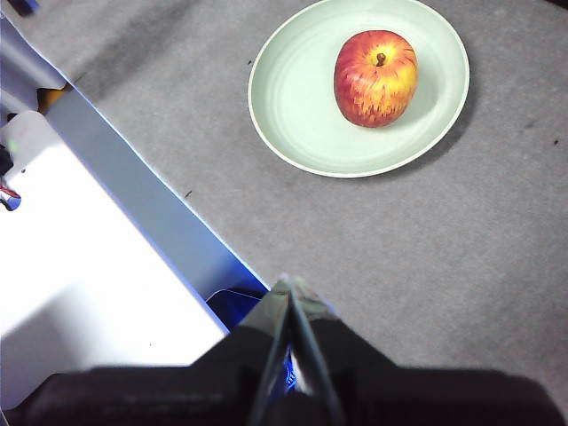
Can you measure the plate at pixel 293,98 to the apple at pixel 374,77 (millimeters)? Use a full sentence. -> Taking depth into account, the plate at pixel 293,98 and the apple at pixel 374,77 are 106 millimeters apart.
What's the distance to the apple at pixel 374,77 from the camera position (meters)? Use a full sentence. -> The depth of the apple at pixel 374,77 is 0.320 meters.
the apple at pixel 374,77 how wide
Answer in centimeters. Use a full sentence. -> A gripper closing on the apple at pixel 374,77 needs an opening of about 6.9 centimeters.
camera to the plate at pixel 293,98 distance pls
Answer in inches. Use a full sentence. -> The plate at pixel 293,98 appears at a camera distance of 15.9 inches.
